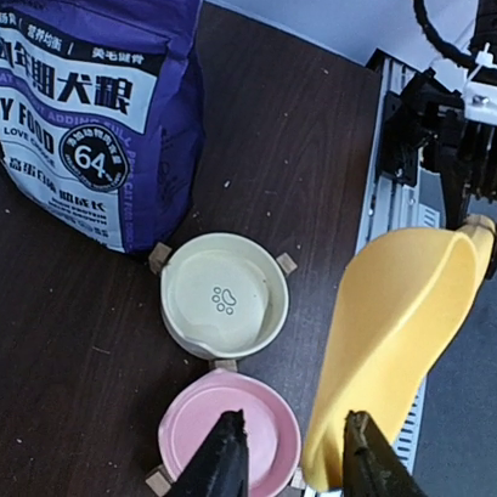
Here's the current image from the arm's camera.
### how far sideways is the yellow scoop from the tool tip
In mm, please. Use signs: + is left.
-35

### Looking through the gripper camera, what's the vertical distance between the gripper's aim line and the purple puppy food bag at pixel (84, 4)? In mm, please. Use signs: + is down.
-120

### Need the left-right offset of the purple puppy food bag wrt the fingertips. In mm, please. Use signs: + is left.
127

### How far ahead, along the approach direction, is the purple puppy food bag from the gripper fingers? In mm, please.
172

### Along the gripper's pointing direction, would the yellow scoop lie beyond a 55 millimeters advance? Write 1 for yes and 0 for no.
0

